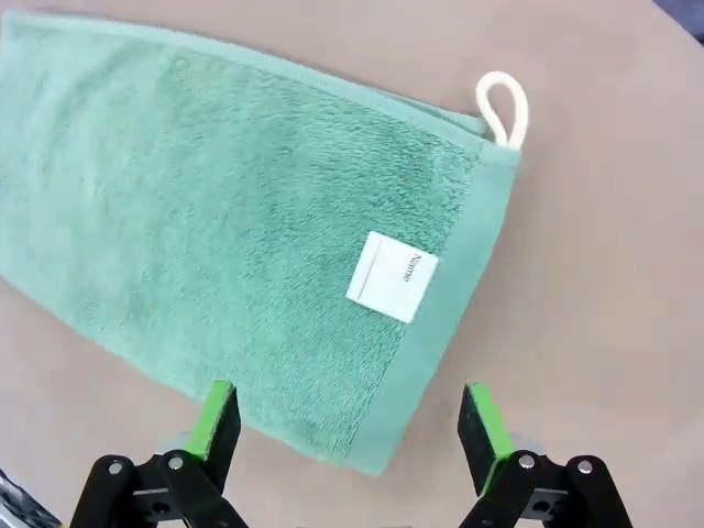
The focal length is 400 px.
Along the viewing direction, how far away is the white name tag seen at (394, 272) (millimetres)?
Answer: Around 177 millimetres.
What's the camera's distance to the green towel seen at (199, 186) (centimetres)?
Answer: It's 18.0 centimetres away.
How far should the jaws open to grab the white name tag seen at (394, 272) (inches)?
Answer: Maybe 1.3 inches.
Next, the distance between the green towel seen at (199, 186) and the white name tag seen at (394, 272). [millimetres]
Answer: Roughly 101 millimetres.
